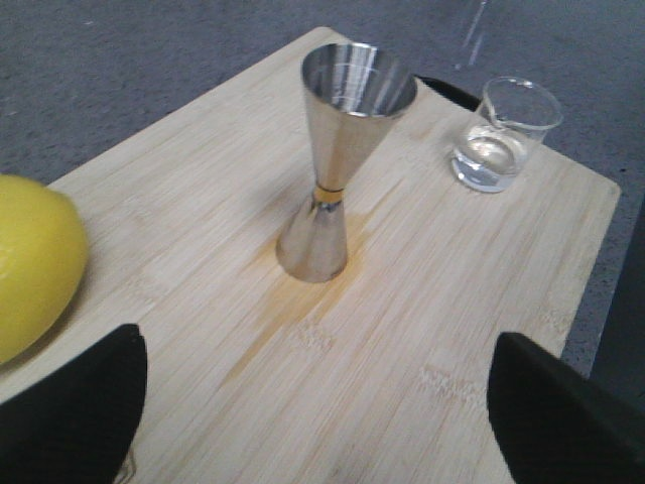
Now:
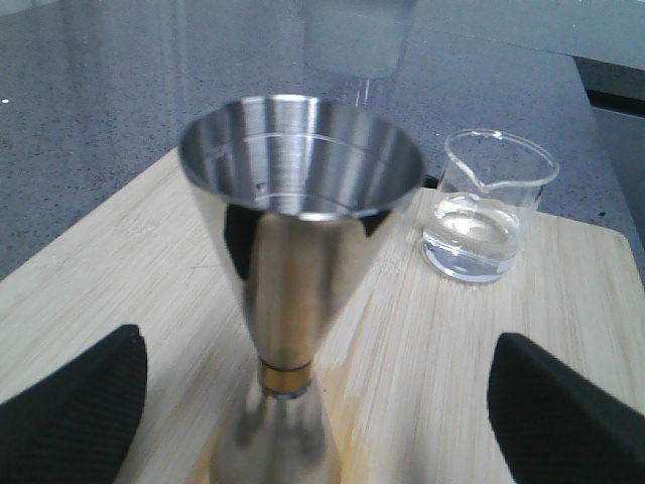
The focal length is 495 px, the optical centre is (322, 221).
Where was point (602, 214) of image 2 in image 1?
[623, 170]
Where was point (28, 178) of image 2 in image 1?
[193, 41]
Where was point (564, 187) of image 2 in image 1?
[605, 141]
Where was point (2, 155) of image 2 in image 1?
[176, 18]
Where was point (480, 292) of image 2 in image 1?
[479, 197]
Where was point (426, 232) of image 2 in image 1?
[458, 148]
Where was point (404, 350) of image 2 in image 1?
[409, 217]
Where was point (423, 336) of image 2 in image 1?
[426, 212]
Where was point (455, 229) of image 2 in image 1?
[479, 150]
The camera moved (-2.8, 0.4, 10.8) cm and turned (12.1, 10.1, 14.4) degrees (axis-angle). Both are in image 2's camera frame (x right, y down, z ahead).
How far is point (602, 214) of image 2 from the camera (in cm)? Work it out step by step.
Same point in image 1: (623, 170)
Lens distortion: small
With the camera's turn undone = (623, 170) rotated by (-12.1, -10.1, -14.4) degrees = (505, 218)
Parallax in x = 505 - 602 = -97 px
Pixels from centre = 505 - 322 = 183 px
Depth = (focal length * move right - pixels from centre * move ahead) / parallax = (495 * (-2.8) - 183 * 10.8) / (-97) = (-1386 - 1976.4) / (-97) = -3362.4 / (-97) = 34.7 cm
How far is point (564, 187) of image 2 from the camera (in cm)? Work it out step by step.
Same point in image 1: (605, 141)
Lens distortion: small
With the camera's turn undone = (605, 141) rotated by (-12.1, -10.1, -14.4) degrees = (482, 197)
Parallax in x = 482 - 564 = -82 px
Pixels from centre = 482 - 322 = 160 px
Depth = (focal length * move right - pixels from centre * move ahead) / parallax = (495 * (-2.8) - 160 * 10.8) / (-82) = (-1386 - 1728) / (-82) = -3114 / (-82) = 38.0 cm
